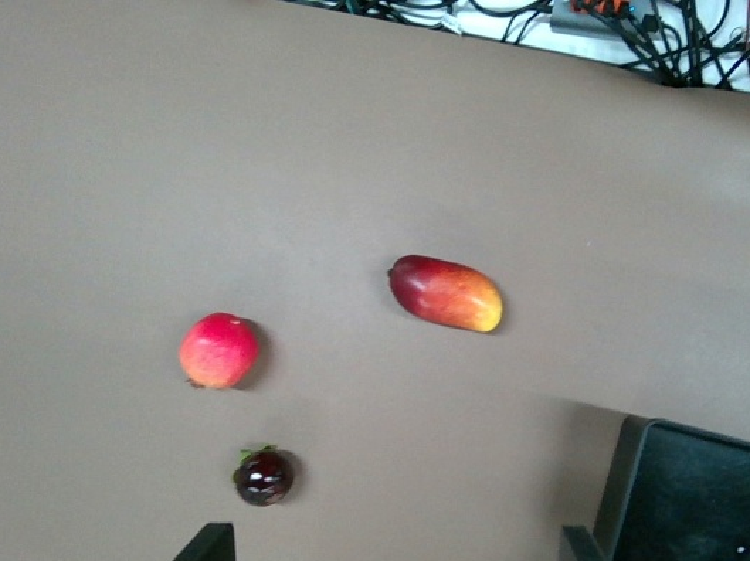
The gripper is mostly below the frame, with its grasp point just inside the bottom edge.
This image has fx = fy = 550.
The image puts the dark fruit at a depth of 57.5 cm.
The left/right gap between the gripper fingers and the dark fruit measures 16.7 cm to the left.
